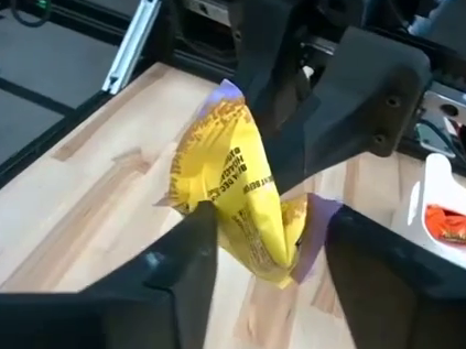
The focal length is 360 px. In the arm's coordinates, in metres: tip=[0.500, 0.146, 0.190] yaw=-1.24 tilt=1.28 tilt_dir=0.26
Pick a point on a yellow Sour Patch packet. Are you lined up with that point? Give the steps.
Yellow Sour Patch packet: pixel (220, 172)
Where the gripper would land if lowered vertically: (279, 221)
Error right in the image ≈ -0.020 m
Error up in the image ≈ 0.004 m
Image right, in the arm's axes = (cos(yaw), sin(yaw)) = (cos(-1.24), sin(-1.24)) = (0.325, -0.946)
Image up, in the arm's axes = (-sin(yaw), cos(yaw)) = (0.946, 0.325)
Move = error right × image right + error up × image up = -0.020 × (0.325, -0.946) + 0.004 × (0.946, 0.325) = (-0.003, 0.020) m
Target = tip + move = (0.500, 0.146) + (-0.003, 0.020) = (0.497, 0.166) m
Length of the move = √((-0.003)² + 0.020²) = 0.02022 m
Lined up (within 0.02 m)? 0.02022 ≥ 0.02, so no
